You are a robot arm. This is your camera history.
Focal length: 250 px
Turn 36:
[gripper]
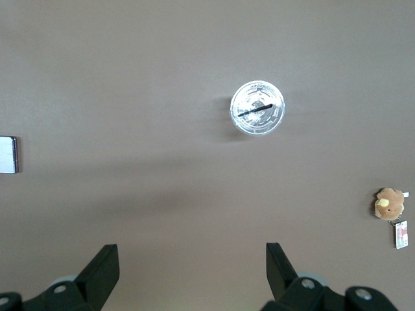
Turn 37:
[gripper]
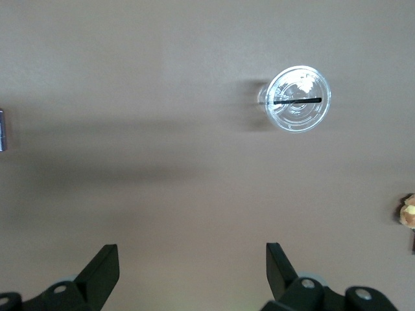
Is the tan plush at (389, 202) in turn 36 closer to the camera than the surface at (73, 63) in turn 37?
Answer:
No
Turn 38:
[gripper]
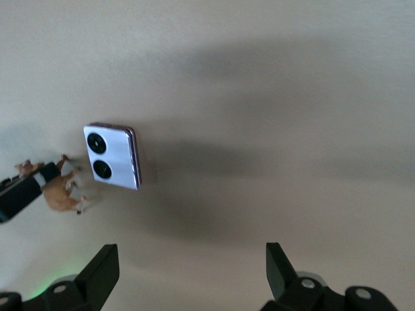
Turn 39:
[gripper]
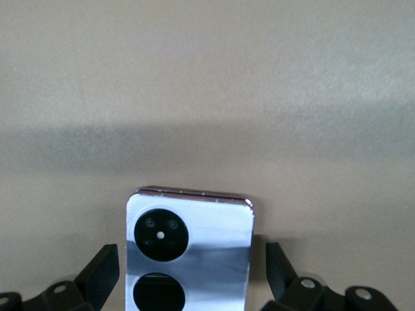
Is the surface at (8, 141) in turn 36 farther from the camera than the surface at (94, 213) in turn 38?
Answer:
Yes
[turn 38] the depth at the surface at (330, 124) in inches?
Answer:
9.3 in
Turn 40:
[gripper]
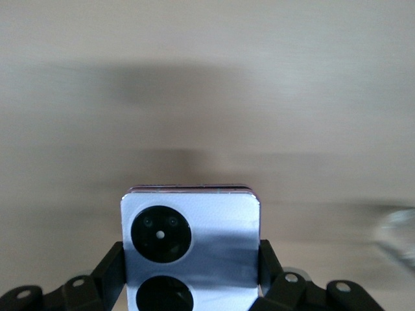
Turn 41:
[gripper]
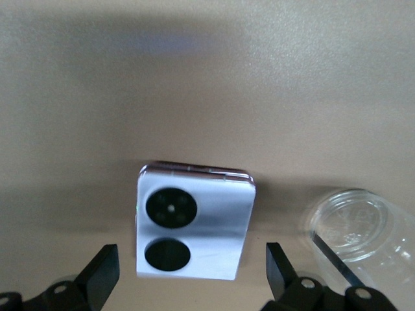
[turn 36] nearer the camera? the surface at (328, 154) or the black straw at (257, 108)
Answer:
The black straw at (257, 108)
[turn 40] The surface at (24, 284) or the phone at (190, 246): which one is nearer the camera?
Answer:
The phone at (190, 246)
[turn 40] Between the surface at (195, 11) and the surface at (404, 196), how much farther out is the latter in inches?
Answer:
1.3 in
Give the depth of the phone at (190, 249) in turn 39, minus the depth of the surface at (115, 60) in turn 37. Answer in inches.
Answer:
-13.3 in
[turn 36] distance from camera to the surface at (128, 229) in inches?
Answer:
24.3 in
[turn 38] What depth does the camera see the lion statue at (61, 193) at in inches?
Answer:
14.6 in
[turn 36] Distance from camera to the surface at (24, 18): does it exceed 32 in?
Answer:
No
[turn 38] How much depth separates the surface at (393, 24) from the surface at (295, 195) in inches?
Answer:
3.5 in
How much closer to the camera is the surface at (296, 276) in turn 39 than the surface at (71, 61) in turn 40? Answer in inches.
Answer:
3.8 in
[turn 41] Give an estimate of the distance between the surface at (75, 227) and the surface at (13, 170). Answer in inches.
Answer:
2.2 in
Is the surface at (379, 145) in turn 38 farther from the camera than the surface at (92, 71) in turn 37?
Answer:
No
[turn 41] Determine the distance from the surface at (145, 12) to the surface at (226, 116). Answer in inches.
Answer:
2.7 in
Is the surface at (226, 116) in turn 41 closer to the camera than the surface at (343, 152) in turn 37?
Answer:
Yes
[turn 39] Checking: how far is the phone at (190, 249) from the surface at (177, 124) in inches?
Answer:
2.8 in
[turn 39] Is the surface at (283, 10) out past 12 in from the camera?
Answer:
No
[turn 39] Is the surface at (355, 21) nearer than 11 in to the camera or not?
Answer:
Yes
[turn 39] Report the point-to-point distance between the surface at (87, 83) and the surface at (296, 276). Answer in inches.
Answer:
6.0 in
